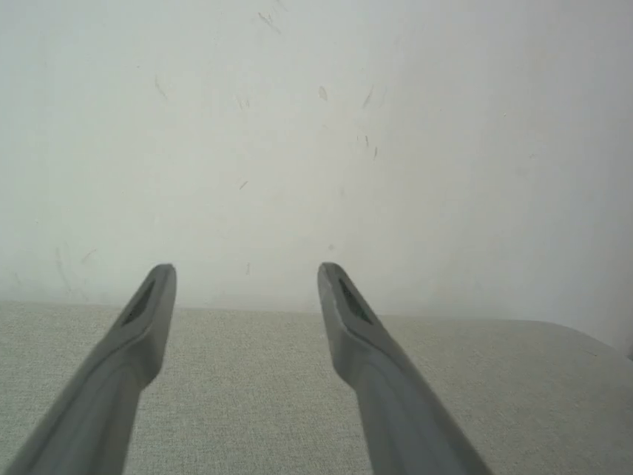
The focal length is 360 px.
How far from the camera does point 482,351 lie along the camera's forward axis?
0.466 m

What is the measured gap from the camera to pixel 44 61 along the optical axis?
35.0 centimetres

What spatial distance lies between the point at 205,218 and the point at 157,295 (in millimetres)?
422

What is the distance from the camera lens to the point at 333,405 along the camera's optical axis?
31.3 cm

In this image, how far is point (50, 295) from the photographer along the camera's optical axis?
0.463 meters

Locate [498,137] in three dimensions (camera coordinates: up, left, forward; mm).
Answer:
(150, -272, 585)

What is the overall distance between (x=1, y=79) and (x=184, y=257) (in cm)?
30.3

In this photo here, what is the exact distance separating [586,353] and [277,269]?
0.438m

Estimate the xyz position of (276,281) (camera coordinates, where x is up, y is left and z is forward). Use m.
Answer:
(-0.069, 0.063, 0.572)

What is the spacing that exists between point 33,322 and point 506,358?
520mm

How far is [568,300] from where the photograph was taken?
2.692 feet

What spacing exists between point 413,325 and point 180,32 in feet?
1.481

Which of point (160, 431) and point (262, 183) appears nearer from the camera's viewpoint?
point (160, 431)

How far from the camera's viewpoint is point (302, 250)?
0.563 m

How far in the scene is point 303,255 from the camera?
0.568 m

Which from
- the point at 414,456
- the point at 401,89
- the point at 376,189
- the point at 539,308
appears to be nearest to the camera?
the point at 414,456

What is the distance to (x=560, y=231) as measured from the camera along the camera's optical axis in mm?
720

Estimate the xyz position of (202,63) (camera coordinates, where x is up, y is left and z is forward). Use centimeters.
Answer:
(20.4, 13.2, 40.6)

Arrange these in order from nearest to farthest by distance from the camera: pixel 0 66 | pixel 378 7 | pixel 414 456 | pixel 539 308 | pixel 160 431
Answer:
pixel 414 456
pixel 160 431
pixel 0 66
pixel 378 7
pixel 539 308

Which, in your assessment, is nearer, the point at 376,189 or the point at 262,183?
the point at 262,183

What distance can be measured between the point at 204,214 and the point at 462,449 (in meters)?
0.466

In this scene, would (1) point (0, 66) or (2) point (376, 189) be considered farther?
(2) point (376, 189)

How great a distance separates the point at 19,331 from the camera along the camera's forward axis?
30.2 centimetres
